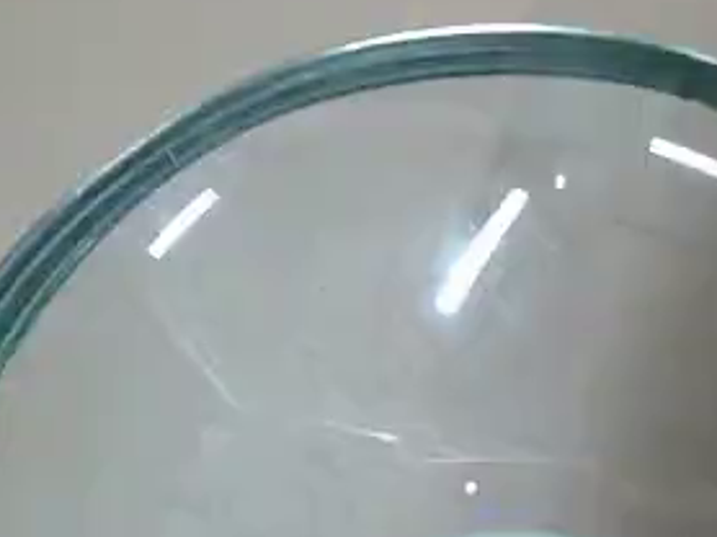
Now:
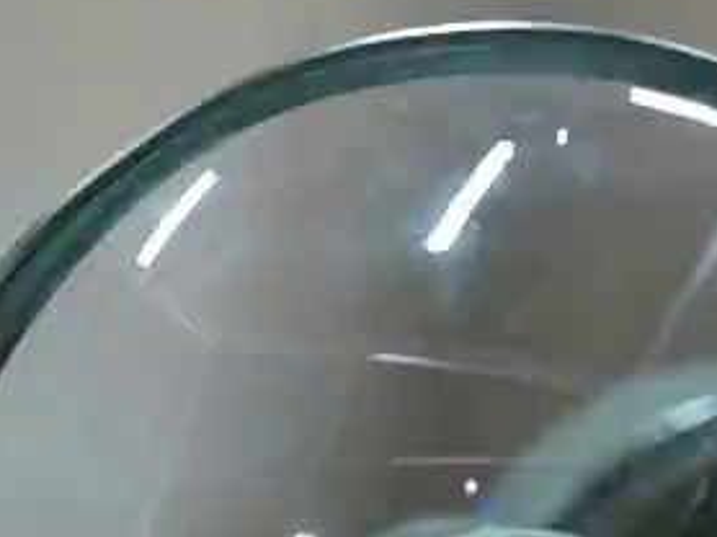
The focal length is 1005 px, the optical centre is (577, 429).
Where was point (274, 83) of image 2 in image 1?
moved
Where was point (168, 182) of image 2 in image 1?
moved
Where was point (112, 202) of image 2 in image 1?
moved
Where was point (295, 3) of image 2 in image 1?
out of view
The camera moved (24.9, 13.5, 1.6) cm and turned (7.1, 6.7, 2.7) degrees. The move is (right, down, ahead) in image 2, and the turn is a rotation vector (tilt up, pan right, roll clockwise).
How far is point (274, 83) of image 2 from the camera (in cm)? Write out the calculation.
Same point in image 1: it moved, so can't triangulate
Depth by eye: about 17.7 cm
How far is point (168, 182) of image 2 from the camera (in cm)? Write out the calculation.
Same point in image 1: it moved, so can't triangulate
Depth by eye: about 18.1 cm
